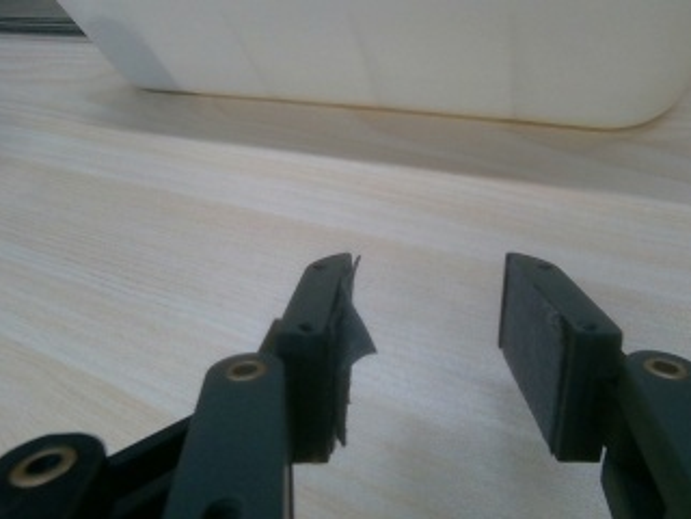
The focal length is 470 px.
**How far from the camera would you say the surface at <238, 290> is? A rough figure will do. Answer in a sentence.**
It's about 0.17 meters away.

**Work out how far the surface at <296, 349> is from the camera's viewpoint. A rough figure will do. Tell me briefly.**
0.07 meters, roughly.

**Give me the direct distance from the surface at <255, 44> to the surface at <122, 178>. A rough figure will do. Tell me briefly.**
Just about 0.09 meters.

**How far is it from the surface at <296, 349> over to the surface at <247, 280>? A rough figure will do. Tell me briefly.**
Somewhere around 0.11 meters.

